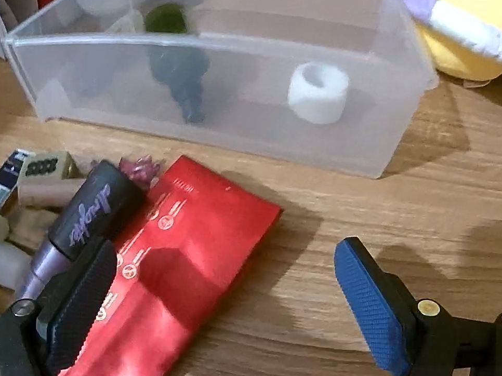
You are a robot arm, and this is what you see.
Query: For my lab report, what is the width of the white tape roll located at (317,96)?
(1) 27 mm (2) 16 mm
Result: (1) 27 mm
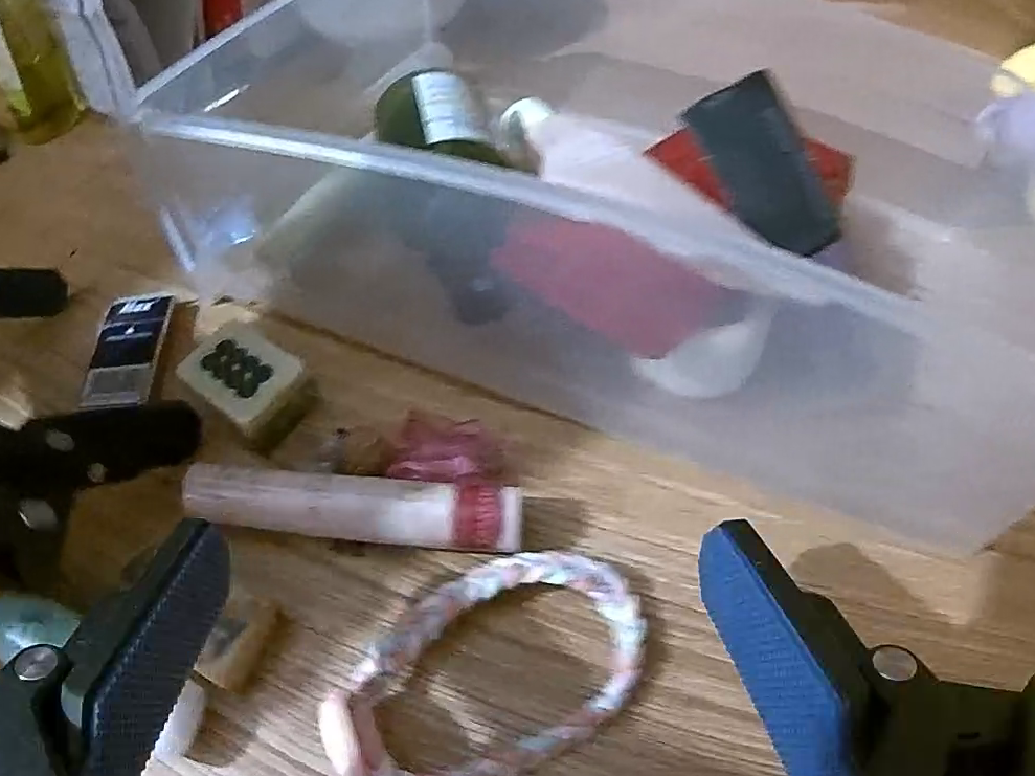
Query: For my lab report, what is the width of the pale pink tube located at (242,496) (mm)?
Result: 15 mm
